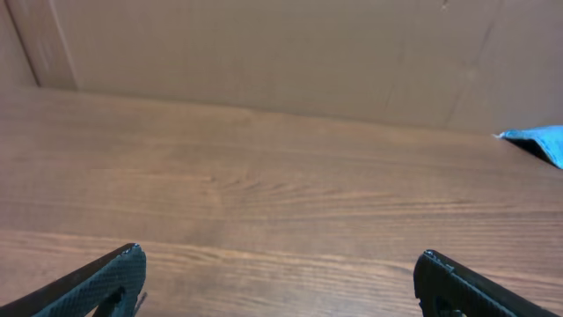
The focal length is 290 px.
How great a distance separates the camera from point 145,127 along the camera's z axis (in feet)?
1.637

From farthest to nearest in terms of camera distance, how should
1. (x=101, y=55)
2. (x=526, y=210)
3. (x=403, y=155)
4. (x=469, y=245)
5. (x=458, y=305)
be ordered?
(x=101, y=55)
(x=403, y=155)
(x=526, y=210)
(x=469, y=245)
(x=458, y=305)

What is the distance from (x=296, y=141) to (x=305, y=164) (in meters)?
0.072

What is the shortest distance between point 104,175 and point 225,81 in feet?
0.981

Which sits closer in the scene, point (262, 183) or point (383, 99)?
point (262, 183)

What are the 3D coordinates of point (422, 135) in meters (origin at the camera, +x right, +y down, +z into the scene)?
(0.290, -0.050, 0.588)

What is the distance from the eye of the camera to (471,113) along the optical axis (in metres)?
0.607

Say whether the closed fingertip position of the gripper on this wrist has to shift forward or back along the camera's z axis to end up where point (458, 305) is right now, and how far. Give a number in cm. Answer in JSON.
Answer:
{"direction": "back", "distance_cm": 2.1}

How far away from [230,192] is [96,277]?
305 millimetres

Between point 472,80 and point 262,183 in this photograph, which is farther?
point 472,80

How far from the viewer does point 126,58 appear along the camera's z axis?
564 millimetres

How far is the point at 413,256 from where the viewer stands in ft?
1.031

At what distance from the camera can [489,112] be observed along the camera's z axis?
1.984 ft

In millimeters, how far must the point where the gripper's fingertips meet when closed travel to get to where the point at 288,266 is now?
206

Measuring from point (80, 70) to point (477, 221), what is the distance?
2.467 ft

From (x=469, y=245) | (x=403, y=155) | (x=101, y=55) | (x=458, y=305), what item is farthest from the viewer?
(x=101, y=55)

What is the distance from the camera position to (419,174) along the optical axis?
1.504 feet

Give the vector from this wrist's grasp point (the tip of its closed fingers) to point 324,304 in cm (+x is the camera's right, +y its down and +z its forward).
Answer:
(3.9, 9.8, 16.2)

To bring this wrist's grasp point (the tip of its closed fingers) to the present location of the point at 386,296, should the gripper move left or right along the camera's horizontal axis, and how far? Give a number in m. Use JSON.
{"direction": "right", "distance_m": 0.100}

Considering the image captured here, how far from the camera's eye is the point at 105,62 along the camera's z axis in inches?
22.40

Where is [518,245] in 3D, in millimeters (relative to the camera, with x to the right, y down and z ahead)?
(289, 105, 346)

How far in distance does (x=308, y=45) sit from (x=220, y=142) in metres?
0.249

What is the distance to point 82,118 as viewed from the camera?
50.3 cm

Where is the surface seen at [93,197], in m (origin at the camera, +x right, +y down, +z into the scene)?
(-0.227, 0.046, 0.341)

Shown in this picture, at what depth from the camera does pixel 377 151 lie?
513 millimetres

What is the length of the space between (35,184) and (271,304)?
325mm
